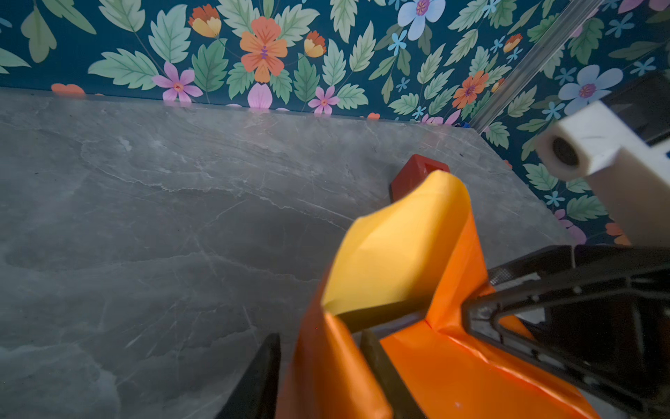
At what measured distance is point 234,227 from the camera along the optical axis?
0.853 feet

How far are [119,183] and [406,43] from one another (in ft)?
1.59

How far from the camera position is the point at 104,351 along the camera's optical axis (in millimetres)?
174

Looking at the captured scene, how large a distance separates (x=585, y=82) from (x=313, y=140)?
1.904 ft

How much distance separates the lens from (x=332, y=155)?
0.38 m

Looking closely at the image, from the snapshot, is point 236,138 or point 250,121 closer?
point 236,138

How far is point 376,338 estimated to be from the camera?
0.09 metres

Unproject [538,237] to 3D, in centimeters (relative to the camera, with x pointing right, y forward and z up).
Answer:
(40.1, 43.2, -4.3)

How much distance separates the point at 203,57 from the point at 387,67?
1.054 ft

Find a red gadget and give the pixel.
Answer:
(417,174)

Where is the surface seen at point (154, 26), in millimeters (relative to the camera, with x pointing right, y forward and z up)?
(-212, 299, 221)

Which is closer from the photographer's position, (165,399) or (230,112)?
(165,399)

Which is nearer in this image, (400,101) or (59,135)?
(59,135)

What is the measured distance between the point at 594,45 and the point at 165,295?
81.7cm

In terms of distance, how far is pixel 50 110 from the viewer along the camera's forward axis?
10.81 inches

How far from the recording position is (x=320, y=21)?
35.7cm

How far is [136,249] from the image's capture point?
0.719 feet

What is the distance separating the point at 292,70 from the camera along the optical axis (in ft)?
1.30
